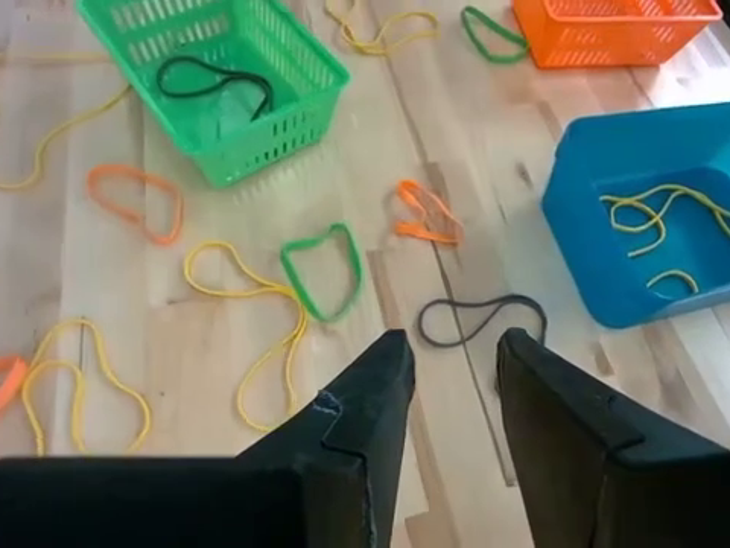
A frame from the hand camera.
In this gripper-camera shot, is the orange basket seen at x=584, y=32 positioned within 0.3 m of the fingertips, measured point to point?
No.
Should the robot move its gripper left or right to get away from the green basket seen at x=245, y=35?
Right.
